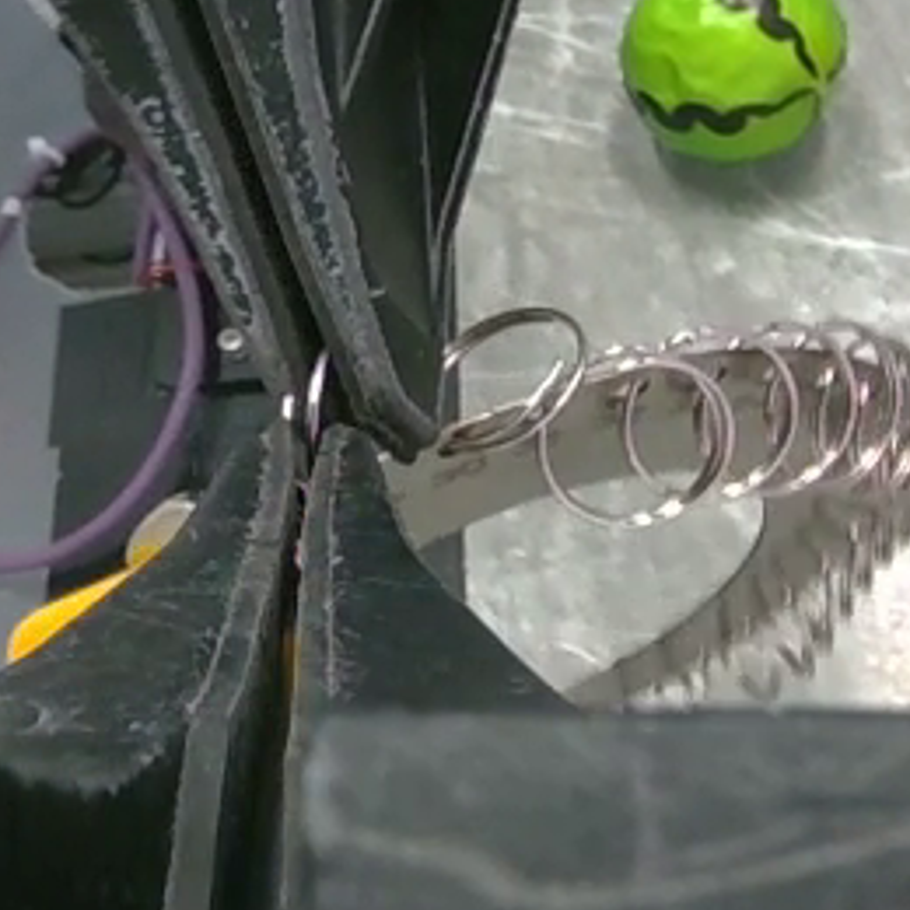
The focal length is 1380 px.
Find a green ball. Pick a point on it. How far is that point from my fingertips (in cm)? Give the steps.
Where the fingertips would meet: pixel (305, 458), depth ≈ 14.9 cm
Green ball: pixel (736, 47), depth ≈ 48.7 cm
Ahead = object depth − fingertip depth = 48.7 − 14.9 = 33.8 cm
Right of the fingertips ≈ 14.1 cm
Down from the fingertips ≈ -10.3 cm
Straight-line distance = √(ahead² + right² + down²) = √(33.8² + 14.1² + (-10.3)²) = 38.0 cm
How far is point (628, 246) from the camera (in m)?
0.54
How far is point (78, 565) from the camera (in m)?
0.52
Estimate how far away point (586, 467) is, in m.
0.18
